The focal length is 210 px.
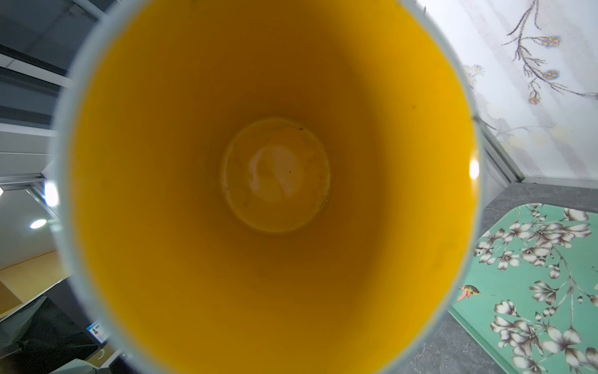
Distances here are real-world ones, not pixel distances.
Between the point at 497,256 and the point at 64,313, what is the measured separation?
3.840 feet

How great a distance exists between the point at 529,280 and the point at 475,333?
0.453 ft

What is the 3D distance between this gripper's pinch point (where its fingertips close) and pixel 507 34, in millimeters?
610

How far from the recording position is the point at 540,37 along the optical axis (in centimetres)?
38.4

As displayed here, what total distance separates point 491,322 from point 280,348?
52.2cm

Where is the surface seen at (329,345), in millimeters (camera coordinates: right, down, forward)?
(7, 45, 62)

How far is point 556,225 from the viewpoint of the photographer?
0.431m

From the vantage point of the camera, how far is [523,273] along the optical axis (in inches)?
16.16

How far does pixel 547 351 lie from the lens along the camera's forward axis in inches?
12.36

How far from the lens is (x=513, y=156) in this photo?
59.8 cm

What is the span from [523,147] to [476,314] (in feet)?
1.396

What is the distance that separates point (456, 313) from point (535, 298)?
0.432 feet

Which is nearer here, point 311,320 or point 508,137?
point 311,320

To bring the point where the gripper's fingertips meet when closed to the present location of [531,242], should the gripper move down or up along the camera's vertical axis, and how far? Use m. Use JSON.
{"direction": "down", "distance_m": 0.074}

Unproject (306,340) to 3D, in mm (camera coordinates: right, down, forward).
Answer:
(0, 50, 70)

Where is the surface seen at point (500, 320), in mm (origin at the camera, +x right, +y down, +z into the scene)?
(352, 240, 382)

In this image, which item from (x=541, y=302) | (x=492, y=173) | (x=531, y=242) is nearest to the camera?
(x=541, y=302)

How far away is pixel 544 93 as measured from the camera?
0.437 m

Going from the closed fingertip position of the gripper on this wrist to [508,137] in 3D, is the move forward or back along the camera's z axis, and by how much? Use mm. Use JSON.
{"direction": "forward", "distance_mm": 477}

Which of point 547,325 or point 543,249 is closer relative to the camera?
point 547,325

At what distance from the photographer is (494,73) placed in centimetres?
48.9

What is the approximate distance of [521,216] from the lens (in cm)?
49.7

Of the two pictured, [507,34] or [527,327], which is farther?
[507,34]

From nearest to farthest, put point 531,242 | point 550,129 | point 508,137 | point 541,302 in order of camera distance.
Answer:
point 541,302
point 531,242
point 550,129
point 508,137

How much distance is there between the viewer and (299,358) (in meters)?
0.065

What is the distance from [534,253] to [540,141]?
10.38 inches

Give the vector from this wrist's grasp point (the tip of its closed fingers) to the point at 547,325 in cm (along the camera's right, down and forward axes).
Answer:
(38.3, 16.7, 23.9)
